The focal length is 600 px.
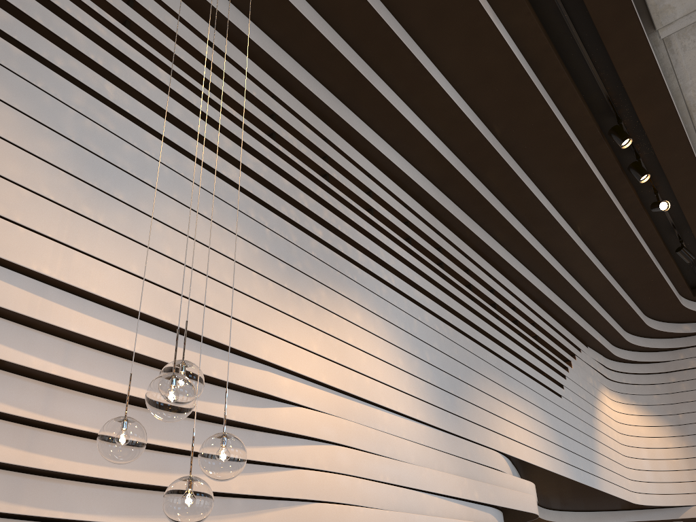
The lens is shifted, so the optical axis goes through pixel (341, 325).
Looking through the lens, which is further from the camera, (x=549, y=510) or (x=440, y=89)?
(x=549, y=510)

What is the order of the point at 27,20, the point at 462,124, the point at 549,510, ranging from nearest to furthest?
the point at 27,20 < the point at 462,124 < the point at 549,510

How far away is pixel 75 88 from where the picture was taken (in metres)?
2.90

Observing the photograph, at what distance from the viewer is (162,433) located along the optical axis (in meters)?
3.00

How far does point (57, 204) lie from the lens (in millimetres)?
2664

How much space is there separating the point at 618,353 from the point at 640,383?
2.22 feet

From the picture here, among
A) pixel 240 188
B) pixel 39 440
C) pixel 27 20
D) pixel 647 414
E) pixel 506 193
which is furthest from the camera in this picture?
pixel 647 414

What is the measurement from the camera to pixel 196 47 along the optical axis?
3848 millimetres

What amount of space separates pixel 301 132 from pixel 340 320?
4.99 feet

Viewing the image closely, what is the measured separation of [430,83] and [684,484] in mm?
7764

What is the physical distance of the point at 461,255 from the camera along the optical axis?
251 inches

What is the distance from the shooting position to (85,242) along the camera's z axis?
2701mm

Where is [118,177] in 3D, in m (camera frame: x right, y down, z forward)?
(-1.10, -0.73, 2.95)

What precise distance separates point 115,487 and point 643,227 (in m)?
7.26

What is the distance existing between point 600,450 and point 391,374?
5.18 m

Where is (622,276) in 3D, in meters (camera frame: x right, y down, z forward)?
(4.02, -0.71, 8.54)

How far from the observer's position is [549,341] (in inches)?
314

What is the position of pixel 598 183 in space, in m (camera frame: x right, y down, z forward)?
(2.85, -1.57, 6.63)

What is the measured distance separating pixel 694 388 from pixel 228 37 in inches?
362

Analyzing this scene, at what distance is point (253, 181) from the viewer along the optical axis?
3.81 meters

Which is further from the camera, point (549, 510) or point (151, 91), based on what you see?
point (549, 510)

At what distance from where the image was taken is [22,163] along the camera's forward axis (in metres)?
2.56

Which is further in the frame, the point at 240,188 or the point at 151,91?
the point at 240,188
